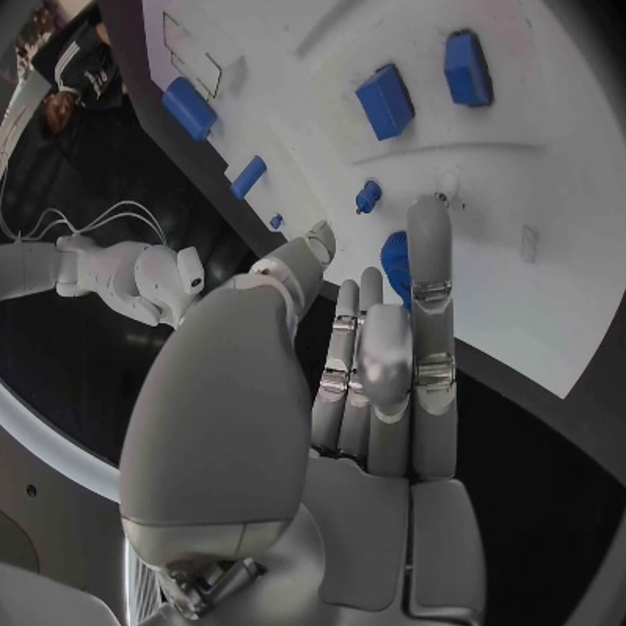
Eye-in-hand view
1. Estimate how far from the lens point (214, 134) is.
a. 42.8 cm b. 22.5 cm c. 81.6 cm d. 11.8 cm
b. 22.5 cm
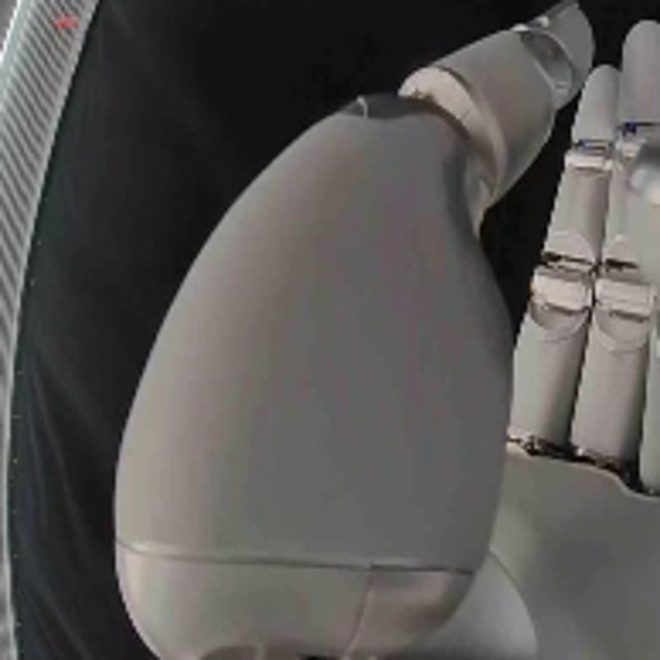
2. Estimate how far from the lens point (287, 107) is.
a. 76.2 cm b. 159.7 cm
a. 76.2 cm
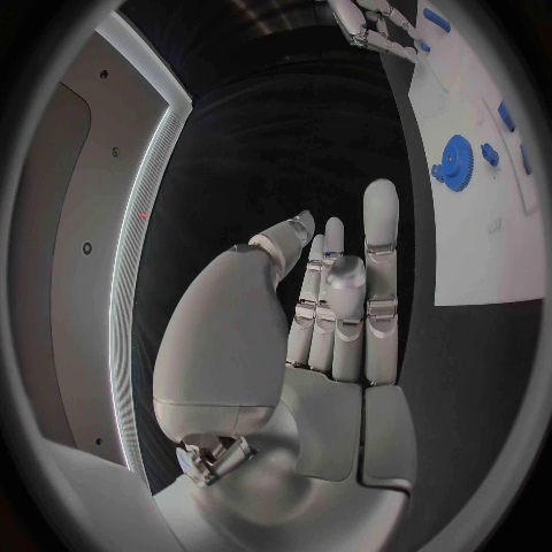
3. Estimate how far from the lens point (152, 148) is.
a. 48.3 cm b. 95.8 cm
b. 95.8 cm
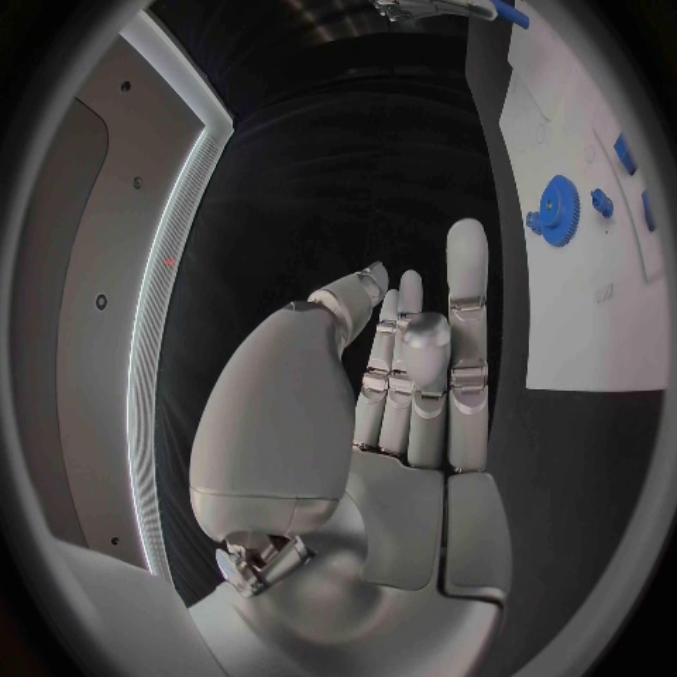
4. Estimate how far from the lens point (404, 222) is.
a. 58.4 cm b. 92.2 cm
a. 58.4 cm
